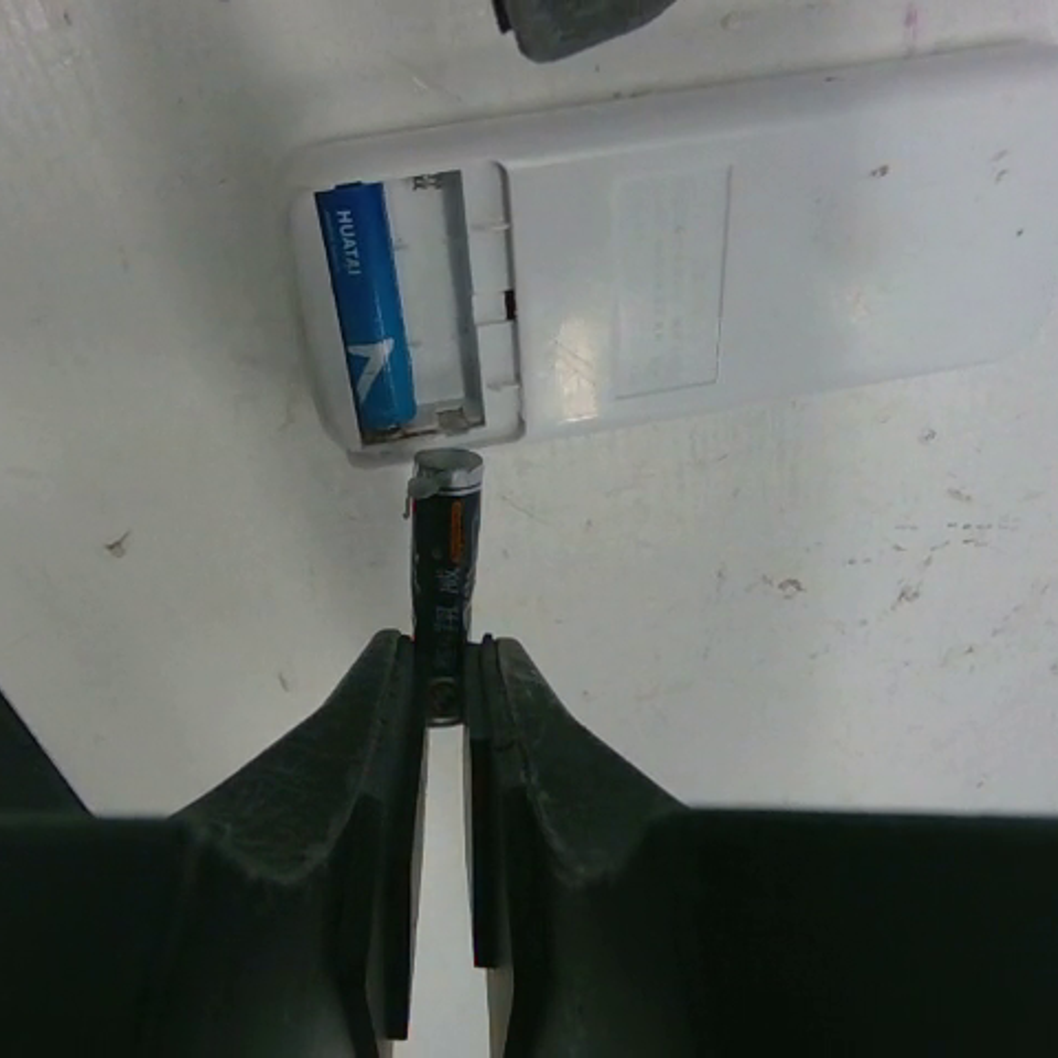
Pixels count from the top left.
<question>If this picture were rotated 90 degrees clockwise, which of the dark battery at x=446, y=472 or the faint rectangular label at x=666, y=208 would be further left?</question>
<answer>The dark battery</answer>
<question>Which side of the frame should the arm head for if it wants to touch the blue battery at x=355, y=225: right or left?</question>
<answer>Left</answer>
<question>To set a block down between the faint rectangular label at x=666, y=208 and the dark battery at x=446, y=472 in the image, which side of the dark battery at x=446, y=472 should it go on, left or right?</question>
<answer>Right</answer>
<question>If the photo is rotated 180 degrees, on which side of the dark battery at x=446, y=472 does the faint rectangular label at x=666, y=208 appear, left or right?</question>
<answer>Left</answer>
